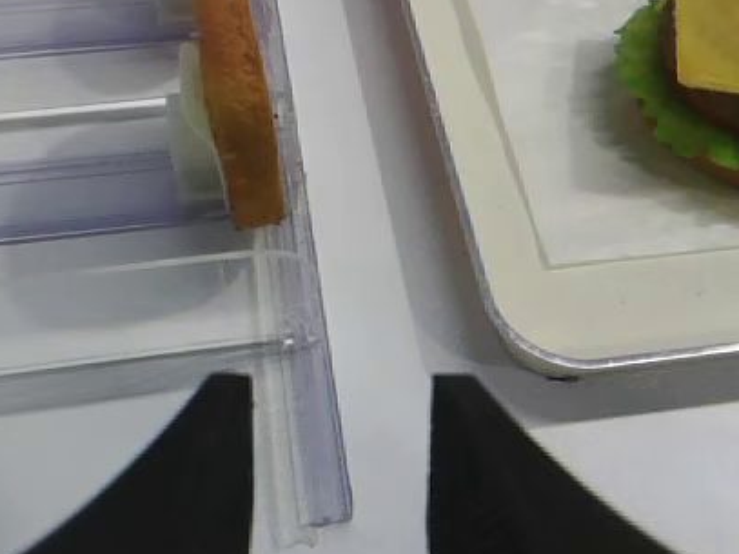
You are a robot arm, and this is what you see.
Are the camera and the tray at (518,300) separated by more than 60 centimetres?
No.

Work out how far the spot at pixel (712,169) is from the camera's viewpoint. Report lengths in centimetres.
34.8

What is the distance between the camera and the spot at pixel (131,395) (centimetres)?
30.5

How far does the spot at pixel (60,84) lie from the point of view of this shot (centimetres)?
37.8

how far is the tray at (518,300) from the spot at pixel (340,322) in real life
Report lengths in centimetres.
6.5

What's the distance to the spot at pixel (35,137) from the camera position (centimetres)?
36.3

